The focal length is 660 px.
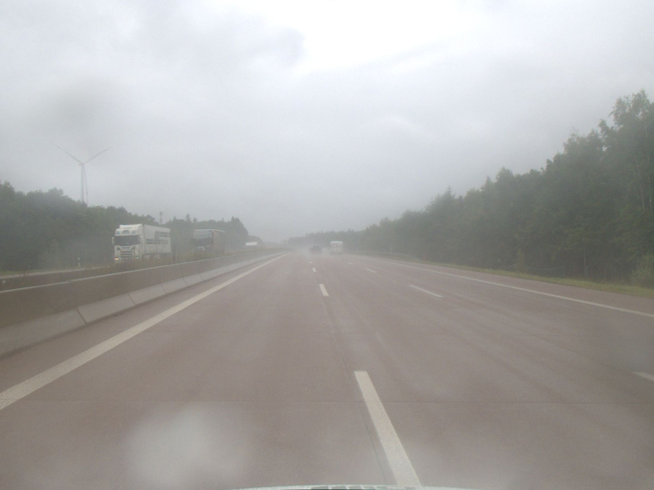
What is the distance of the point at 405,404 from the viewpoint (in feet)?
20.7

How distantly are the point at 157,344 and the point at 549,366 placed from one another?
5.55m

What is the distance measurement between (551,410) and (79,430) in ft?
13.6

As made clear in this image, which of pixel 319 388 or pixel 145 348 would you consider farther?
pixel 145 348

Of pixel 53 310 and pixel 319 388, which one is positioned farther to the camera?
pixel 53 310

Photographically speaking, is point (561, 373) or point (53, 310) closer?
point (561, 373)

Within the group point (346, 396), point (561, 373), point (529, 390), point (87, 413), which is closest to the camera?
point (87, 413)

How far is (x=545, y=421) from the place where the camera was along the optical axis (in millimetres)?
5777

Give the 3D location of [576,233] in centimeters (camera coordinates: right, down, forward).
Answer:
(2182, -93, 5770)

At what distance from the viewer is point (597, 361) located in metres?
8.74

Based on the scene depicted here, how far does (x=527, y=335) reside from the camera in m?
11.4

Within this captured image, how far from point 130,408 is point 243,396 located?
3.68 feet

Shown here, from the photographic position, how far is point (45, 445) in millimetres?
5039

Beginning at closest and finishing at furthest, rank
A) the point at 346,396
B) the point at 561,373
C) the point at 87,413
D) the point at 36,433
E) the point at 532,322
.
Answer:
the point at 36,433 → the point at 87,413 → the point at 346,396 → the point at 561,373 → the point at 532,322

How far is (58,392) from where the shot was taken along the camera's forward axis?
6805 mm

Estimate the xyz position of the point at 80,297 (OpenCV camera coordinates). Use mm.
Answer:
(-4541, 927, 12165)

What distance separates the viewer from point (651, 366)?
8447 millimetres

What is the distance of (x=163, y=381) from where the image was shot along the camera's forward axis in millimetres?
7116

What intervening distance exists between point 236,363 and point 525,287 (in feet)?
58.7

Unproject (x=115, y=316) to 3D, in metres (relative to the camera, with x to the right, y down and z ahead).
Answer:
(-4.28, 1.38, 13.39)

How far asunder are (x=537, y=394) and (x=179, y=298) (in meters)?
12.7

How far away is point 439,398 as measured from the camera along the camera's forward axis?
21.7 ft

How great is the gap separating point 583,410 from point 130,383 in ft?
15.3
